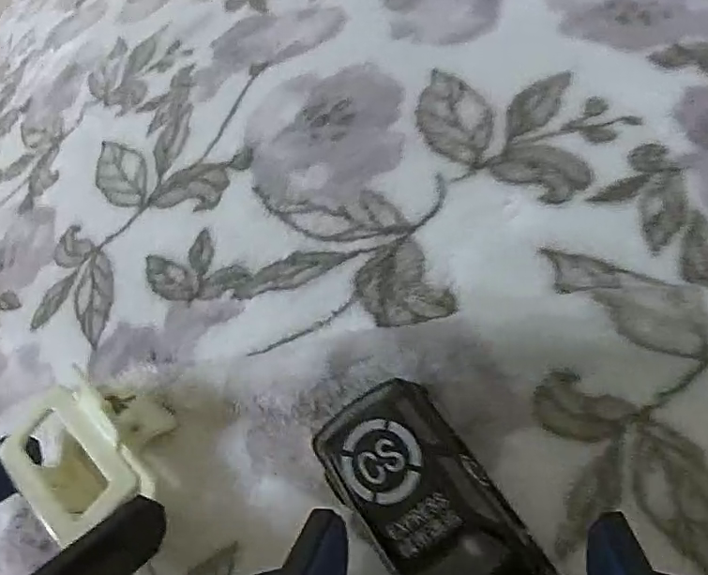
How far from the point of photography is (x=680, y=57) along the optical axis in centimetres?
18.1

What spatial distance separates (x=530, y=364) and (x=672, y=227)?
0.062 meters

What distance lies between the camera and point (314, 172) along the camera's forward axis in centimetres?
20.3

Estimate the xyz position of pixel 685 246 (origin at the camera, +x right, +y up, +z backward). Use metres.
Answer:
(0.094, 0.015, -0.148)

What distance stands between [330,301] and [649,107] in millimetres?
126

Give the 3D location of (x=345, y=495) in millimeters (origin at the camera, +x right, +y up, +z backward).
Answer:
(-3, -46, -123)

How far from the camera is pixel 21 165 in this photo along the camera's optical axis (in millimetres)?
286

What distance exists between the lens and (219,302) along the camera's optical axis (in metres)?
0.189

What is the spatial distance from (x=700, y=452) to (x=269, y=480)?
11.6cm

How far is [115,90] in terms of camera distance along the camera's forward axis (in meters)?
0.283

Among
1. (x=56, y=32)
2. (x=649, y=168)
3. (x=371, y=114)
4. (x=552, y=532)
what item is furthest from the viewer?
(x=56, y=32)

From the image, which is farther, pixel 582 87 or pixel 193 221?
pixel 193 221

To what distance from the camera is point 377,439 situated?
12.4 cm

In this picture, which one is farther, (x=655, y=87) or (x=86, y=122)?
(x=86, y=122)

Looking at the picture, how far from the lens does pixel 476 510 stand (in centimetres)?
11.2

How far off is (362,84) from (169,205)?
8.8 centimetres

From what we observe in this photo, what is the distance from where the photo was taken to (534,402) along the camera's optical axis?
5.54 inches

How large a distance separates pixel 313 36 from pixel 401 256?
5.24 inches

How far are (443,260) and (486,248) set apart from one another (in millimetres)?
13

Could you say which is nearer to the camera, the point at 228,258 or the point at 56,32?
the point at 228,258

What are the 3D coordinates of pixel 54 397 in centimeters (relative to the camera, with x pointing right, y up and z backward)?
(-9.6, -3.0, -16.3)

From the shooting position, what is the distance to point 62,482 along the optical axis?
149 mm

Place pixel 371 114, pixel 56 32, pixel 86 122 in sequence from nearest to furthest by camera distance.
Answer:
pixel 371 114 → pixel 86 122 → pixel 56 32
